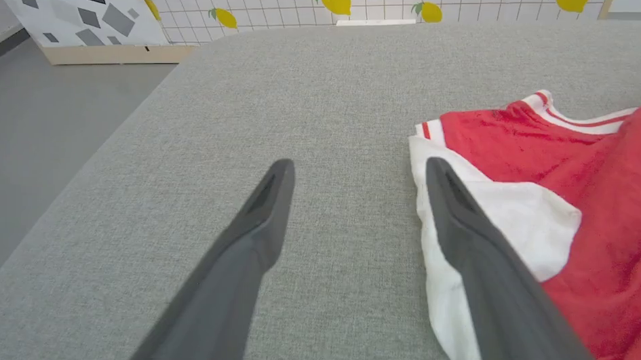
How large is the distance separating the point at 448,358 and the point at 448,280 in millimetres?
38

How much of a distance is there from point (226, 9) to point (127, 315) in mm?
946

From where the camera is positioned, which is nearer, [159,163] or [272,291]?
[272,291]

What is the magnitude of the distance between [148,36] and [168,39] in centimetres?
7.0

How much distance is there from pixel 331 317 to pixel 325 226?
0.054 m

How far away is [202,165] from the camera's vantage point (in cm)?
27.1

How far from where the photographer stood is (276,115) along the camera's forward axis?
0.291 metres

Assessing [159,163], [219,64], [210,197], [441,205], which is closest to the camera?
[441,205]

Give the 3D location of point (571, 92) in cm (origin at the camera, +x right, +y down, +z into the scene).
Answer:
(20.5, -7.1, 24.6)

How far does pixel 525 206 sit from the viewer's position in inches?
6.49

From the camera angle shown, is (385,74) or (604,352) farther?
(385,74)

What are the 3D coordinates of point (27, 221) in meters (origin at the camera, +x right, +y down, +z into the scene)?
(-0.692, 0.097, 0.821)

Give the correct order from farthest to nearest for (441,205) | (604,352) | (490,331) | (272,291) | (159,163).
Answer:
(159,163), (272,291), (604,352), (441,205), (490,331)

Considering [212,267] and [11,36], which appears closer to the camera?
[212,267]

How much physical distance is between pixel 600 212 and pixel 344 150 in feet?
0.524

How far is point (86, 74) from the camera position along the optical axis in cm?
124.0

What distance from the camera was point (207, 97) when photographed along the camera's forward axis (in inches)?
13.23

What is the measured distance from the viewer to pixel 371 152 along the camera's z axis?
242mm

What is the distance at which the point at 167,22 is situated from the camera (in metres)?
1.012

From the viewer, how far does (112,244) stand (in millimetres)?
240

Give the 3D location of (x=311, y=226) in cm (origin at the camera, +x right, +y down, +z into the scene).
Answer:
(-0.5, 2.8, 21.5)

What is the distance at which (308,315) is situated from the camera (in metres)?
0.184

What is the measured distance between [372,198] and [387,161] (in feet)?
0.111
